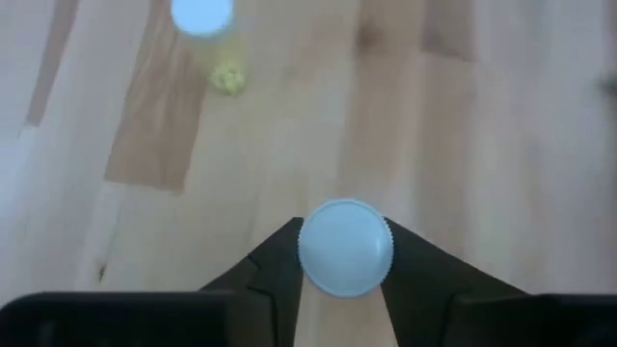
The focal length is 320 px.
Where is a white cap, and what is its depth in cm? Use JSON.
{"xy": [345, 247], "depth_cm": 9.6}
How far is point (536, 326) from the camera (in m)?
0.038
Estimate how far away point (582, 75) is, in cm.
21.4
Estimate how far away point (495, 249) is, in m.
0.187
